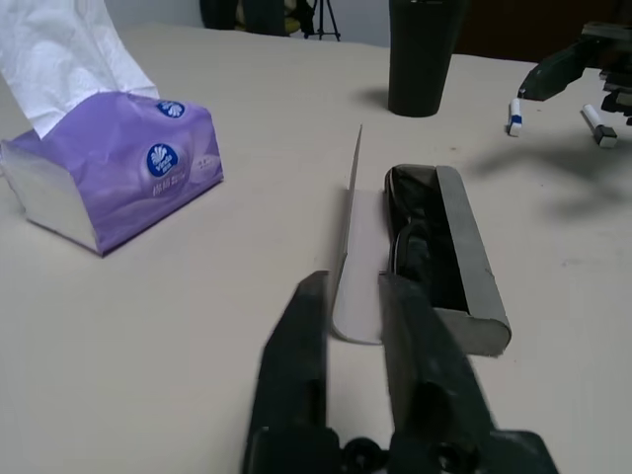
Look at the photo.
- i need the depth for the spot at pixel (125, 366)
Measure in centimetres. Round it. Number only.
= 19
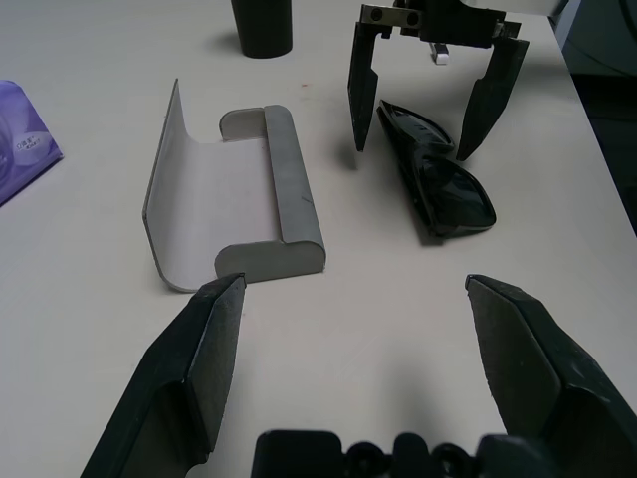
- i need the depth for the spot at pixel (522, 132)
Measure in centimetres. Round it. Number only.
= 30
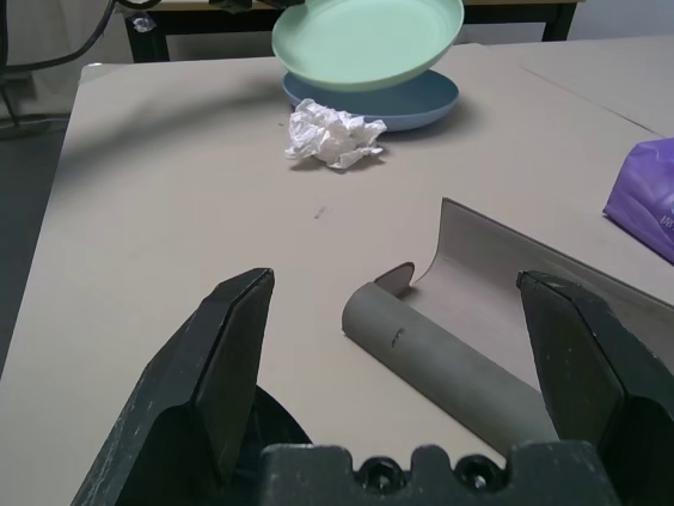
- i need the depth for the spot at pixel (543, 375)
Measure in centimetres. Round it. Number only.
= 11
